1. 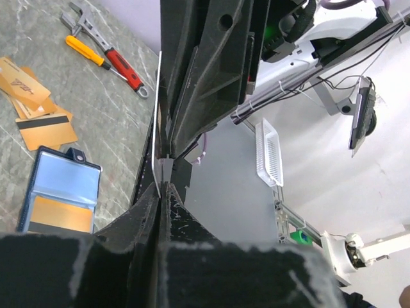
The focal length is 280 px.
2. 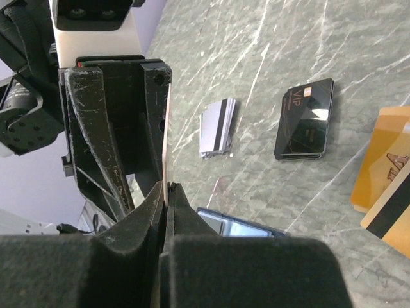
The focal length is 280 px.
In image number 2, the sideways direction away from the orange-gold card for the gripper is left.
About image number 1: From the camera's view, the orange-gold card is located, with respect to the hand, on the left.
